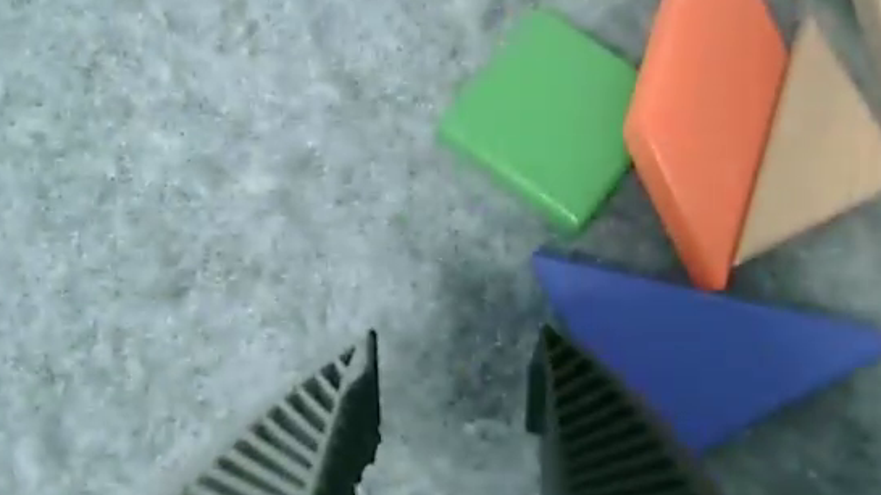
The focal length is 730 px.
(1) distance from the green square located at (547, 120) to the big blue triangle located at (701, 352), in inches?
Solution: 1.9 in
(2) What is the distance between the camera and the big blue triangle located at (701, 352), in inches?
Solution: 4.8 in
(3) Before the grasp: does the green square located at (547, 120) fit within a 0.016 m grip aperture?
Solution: no
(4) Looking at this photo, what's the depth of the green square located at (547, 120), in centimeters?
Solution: 13.2 cm
